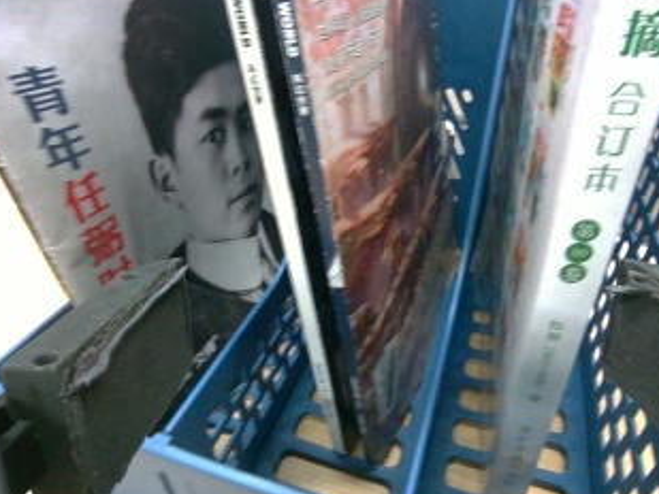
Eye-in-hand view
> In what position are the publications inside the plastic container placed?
They are standing upright with their spines facing the camera.
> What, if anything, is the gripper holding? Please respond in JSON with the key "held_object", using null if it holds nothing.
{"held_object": null}
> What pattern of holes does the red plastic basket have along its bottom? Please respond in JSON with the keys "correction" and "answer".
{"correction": "The plastic basket is blue, not red.", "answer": "Its bottom has rows of elongated, rounded slots."}
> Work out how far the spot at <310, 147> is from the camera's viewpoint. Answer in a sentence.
The distance between the lens and the spot at <310, 147> is 5.6 inches.
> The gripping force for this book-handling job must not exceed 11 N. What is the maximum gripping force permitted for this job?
The maximum permitted gripping force is 11 N.
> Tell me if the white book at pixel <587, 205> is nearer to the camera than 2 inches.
no
